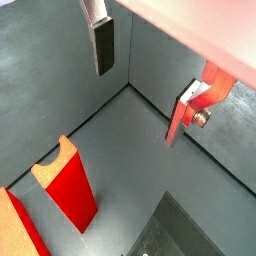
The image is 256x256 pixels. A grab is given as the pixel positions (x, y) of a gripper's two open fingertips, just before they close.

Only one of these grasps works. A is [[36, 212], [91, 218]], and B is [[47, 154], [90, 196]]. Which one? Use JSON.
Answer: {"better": "B", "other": "slips"}

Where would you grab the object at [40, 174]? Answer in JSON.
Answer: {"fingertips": [[34, 209], [91, 151]]}

